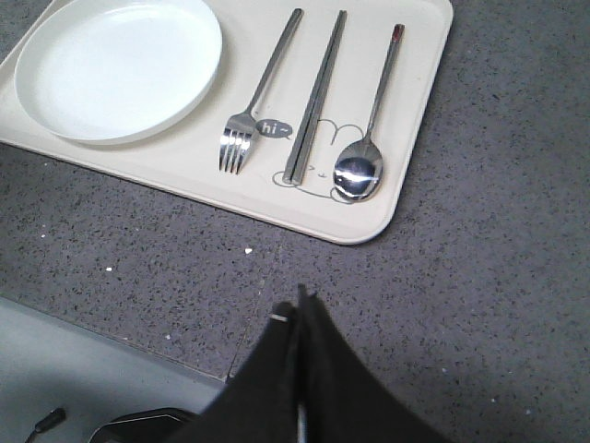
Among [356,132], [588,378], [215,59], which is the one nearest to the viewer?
[588,378]

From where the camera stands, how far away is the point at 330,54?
40.3cm

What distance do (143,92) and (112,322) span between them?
19.8cm

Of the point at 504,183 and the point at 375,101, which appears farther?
the point at 375,101

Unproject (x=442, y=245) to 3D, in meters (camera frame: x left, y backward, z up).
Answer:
(-0.105, -0.319, -0.025)

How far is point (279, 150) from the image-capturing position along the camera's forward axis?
1.194 ft

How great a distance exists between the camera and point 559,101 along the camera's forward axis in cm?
36.5

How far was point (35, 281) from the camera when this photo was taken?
33.3 cm

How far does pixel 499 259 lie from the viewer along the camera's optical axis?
0.311 metres

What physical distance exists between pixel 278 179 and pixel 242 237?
0.054m

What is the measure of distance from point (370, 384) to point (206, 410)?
0.088 ft

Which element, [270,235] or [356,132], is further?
[356,132]

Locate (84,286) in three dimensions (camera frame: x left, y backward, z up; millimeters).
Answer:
(149, -328, -54)

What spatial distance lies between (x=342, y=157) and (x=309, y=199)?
0.137 feet

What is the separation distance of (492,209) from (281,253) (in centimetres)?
15.5

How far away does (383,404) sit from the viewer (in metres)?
0.070

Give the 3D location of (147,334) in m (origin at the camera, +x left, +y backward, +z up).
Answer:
(0.098, -0.308, -0.083)

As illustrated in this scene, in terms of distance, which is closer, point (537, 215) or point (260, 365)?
point (260, 365)

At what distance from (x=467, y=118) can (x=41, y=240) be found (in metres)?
0.344

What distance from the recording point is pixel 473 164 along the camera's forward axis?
0.346 m

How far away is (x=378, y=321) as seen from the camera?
30.0 centimetres

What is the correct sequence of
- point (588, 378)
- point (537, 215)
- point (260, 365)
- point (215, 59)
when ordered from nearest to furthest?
point (260, 365)
point (588, 378)
point (537, 215)
point (215, 59)

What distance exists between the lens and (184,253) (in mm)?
333
